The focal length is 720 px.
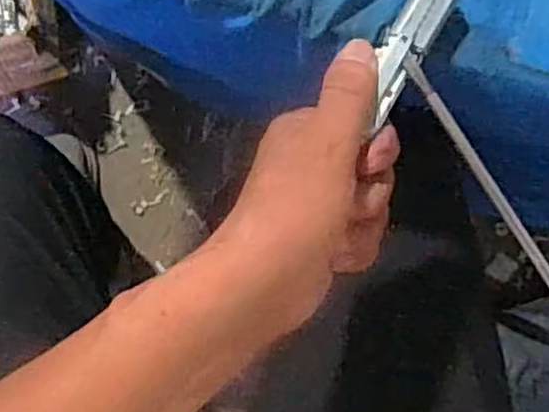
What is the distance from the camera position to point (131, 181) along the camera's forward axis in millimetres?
972

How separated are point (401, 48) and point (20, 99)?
2.515 ft

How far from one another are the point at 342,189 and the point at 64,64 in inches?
29.47

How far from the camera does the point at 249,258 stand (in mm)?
289

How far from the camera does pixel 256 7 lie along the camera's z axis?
1.136 feet

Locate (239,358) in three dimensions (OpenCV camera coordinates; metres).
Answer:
(-0.015, 0.063, 0.307)

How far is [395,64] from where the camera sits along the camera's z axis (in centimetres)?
32.7

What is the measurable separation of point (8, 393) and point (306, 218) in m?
0.14

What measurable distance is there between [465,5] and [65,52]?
0.72 metres

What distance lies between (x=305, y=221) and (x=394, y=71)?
0.09 m

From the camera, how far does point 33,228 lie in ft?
1.59

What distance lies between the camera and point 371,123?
1.067 ft

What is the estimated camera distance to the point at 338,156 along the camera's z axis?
30.0 centimetres

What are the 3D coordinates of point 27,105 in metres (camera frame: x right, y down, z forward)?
(-0.342, -0.139, 0.966)

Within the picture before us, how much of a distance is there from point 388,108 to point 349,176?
0.04 m

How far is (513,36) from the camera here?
1.146 ft

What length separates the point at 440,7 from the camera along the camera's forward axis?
32.9 cm

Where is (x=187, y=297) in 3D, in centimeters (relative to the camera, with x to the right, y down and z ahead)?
(-3.5, 3.6, 28.6)
